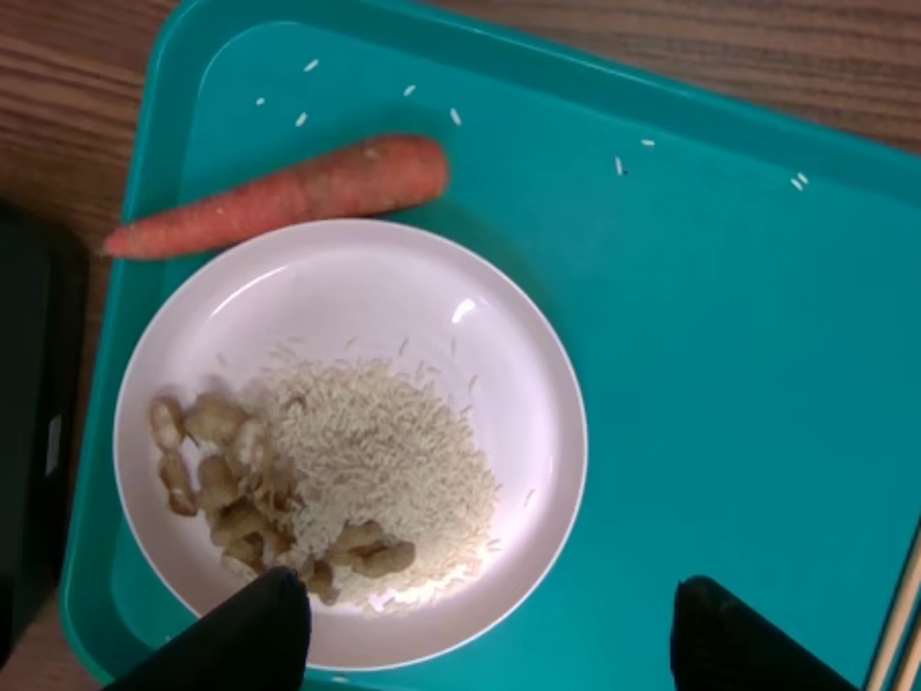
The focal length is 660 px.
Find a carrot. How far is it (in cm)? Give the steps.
Location: (380, 176)
Endpoints: (111, 234), (445, 160)
Span in the image = sqrt((445 - 111)^2 + (234 - 160)^2) = 342 px
Actual span: about 12.3 cm
Distance from the camera = focal length * actual span / span in the image = 660 * 12.3 / 342 = 23.7 cm
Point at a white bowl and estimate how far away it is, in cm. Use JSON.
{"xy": [324, 284], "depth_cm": 26.3}
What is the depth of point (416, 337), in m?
0.27
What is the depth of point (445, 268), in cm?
26.2
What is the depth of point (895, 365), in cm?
30.3
